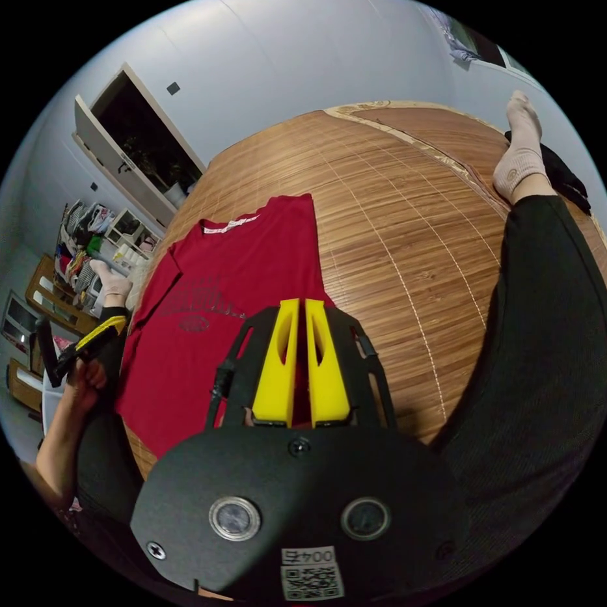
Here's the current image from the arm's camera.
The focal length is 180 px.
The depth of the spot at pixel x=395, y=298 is 0.147m.
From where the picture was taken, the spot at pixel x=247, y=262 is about 0.225m away.
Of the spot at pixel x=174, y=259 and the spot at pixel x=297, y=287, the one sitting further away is the spot at pixel x=174, y=259.
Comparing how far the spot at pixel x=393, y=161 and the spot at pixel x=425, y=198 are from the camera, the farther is the spot at pixel x=393, y=161.
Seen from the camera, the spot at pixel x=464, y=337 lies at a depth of 0.113m.
